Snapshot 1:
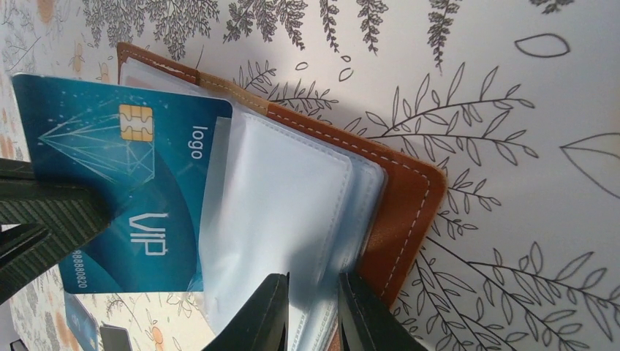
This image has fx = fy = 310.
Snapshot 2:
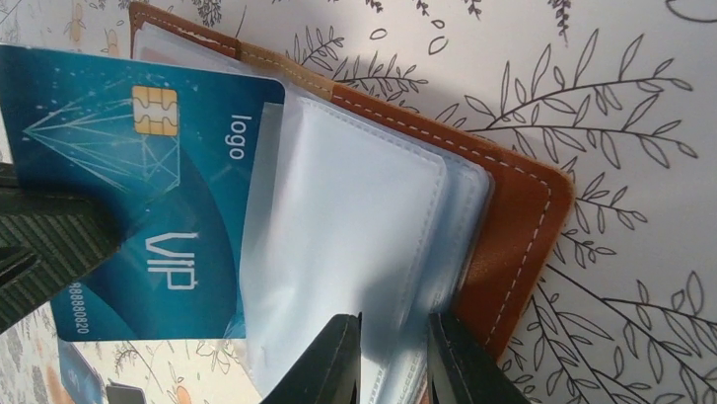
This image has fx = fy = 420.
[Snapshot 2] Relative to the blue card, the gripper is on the right.
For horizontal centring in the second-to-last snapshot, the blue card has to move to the right.
